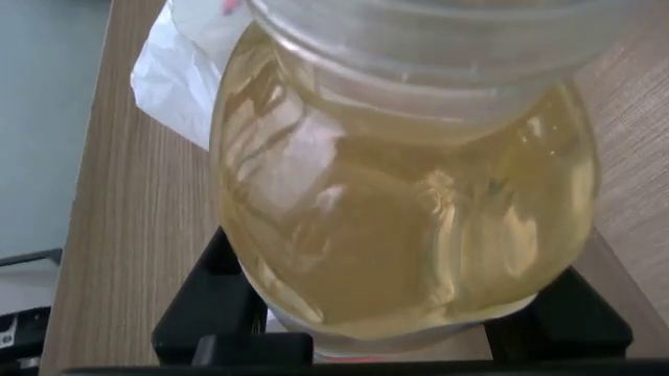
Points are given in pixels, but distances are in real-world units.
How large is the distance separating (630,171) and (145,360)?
406mm

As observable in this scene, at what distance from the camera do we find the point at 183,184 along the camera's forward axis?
27.3cm

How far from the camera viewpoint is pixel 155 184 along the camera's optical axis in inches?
10.50

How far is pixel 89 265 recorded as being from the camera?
222 millimetres

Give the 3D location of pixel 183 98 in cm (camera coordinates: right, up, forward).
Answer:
(-11.7, 6.9, 26.6)

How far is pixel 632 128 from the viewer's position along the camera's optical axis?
0.291m

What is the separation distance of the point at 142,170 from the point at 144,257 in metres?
0.075

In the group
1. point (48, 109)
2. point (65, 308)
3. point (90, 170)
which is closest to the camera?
point (65, 308)

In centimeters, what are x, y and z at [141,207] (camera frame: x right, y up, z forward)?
(-14.3, -1.5, 25.3)

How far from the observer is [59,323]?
20.1 centimetres

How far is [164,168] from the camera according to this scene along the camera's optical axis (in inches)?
10.89

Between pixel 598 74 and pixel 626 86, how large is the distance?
1.14 inches

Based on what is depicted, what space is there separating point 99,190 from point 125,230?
0.132 feet

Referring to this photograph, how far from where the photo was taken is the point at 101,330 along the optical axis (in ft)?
0.670

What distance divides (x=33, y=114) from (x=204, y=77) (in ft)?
4.062

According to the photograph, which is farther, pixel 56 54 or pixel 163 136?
pixel 56 54

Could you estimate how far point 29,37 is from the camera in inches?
50.47

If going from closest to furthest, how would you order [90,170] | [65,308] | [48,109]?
1. [65,308]
2. [90,170]
3. [48,109]

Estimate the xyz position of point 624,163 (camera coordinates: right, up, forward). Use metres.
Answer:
(0.260, 0.021, 0.303)

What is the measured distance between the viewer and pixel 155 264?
0.765 ft

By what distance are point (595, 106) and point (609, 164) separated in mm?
57

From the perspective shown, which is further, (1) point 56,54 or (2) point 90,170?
(1) point 56,54

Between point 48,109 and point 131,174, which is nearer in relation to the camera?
point 131,174
